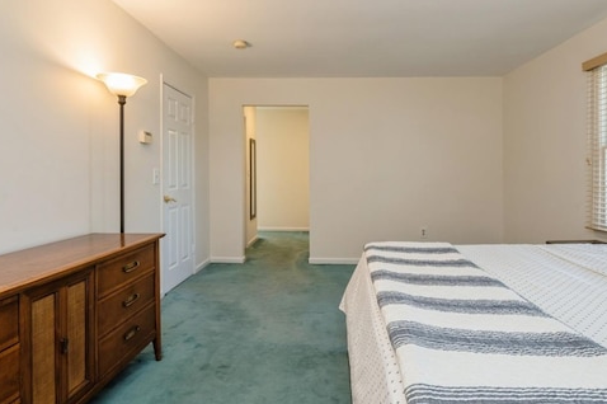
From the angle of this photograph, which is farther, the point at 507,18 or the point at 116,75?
the point at 507,18

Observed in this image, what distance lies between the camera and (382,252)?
217 cm

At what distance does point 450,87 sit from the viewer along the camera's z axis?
457 cm

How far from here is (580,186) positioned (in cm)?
318

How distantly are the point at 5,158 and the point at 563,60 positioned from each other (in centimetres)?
446

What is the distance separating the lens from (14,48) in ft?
5.71

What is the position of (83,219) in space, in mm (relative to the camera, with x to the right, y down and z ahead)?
(-1396, 105, 2260)

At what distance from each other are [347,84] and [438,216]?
2.14m

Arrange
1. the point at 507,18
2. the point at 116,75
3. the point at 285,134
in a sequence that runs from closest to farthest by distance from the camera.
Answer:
1. the point at 116,75
2. the point at 507,18
3. the point at 285,134

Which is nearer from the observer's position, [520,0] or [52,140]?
[52,140]

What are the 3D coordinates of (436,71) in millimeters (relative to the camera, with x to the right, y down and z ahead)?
(1663, -1633, 4318)

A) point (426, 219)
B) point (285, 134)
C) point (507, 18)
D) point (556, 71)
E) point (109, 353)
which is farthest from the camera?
point (285, 134)

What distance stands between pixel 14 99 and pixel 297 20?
2027mm

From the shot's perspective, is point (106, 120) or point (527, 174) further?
point (527, 174)

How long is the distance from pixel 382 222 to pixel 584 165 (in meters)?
2.26

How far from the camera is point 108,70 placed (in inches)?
99.7

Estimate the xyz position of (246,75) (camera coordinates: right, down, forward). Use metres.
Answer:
(-0.73, -1.64, 4.51)

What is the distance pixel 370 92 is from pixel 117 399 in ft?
13.5

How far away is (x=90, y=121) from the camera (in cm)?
233

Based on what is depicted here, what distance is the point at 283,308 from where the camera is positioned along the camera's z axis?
10.4 ft

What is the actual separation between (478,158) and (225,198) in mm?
3429

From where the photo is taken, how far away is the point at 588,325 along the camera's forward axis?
1.13 meters

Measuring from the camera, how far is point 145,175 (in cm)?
306
